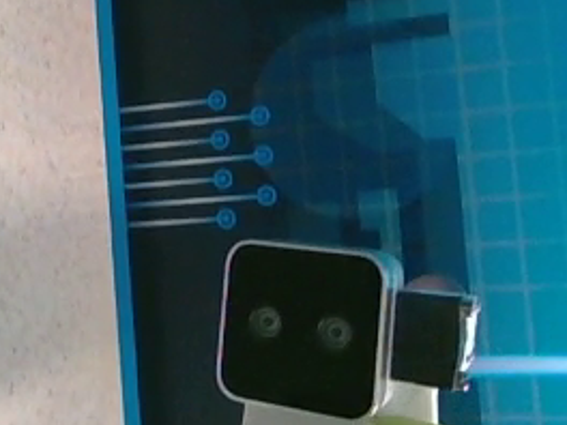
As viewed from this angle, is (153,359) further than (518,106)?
Yes

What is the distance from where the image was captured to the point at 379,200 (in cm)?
76.1

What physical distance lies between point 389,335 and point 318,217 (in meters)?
0.549

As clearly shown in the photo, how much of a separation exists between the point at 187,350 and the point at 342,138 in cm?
24.2

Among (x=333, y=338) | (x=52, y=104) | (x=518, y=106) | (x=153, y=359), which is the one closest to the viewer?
(x=333, y=338)

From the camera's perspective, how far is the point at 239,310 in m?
0.224

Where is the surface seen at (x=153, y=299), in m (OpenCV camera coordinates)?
(-0.124, 0.082, 0.792)

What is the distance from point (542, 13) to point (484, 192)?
0.157m

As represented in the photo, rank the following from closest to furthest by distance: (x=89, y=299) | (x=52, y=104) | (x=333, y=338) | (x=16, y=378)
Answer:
(x=333, y=338) < (x=16, y=378) < (x=52, y=104) < (x=89, y=299)

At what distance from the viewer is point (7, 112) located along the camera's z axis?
544mm

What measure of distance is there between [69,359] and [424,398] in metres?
0.448

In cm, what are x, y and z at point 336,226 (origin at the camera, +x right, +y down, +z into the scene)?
(4.4, 1.1, 76.7)

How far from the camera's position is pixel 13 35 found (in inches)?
22.08

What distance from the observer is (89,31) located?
704 mm

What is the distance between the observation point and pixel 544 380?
74.6 centimetres

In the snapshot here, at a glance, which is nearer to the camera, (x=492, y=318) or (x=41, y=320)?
(x=41, y=320)

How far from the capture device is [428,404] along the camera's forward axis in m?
0.227

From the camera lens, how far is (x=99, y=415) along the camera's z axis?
674mm

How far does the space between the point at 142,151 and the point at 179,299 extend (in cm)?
14.4

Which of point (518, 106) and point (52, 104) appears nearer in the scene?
point (52, 104)

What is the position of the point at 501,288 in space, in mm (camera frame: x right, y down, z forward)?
(179, 62, 748)

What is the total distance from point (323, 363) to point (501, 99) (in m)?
0.568

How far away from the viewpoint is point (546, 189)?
74.0cm
